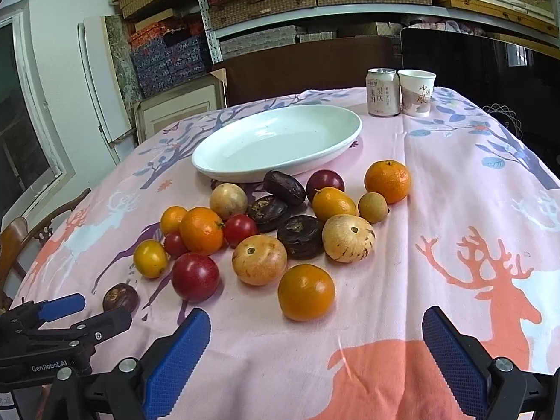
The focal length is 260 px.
Q1. Of the paper cup @ (416, 84) or the dark brown fruit @ (300, 232), which would a right-moving sweep hit last?
A1. the paper cup

Q2. For a person standing opposite the camera and facing it, which side of the paper cup @ (416, 84) is the dark brown fruit @ (300, 232) on from their point of view, right or left?
A2. right

